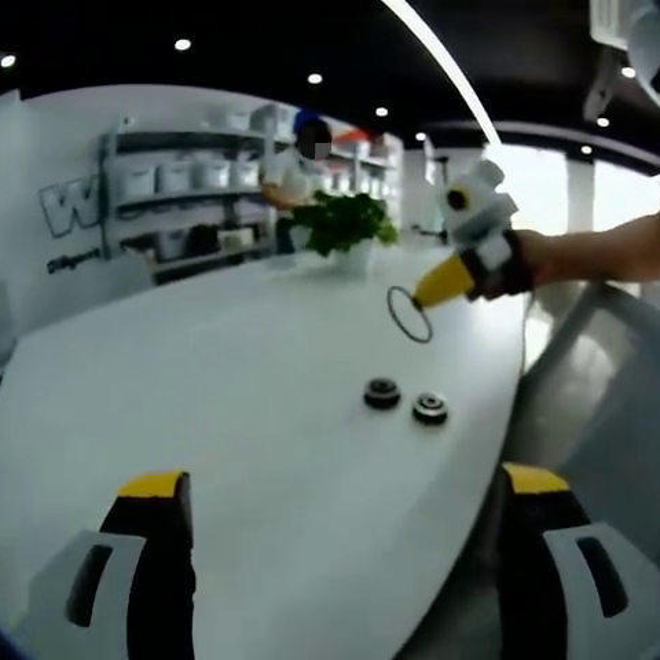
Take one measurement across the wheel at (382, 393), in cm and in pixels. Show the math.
Actual size: about 4.2 cm
Opposite edges: (365, 393), (400, 393)
Apparent size = 400 - 365 = 35 px
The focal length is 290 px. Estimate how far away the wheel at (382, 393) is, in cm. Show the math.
Depth = focal length * actual size / apparent size = 290 * 4.2 / 35 = 34.8 cm
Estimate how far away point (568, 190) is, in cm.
320.1
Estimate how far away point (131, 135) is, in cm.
131.4
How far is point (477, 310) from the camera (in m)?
0.665
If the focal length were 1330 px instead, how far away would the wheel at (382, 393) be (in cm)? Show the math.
Depth = focal length * actual size / apparent size = 1330 * 4.2 / 35 = 159.6 cm
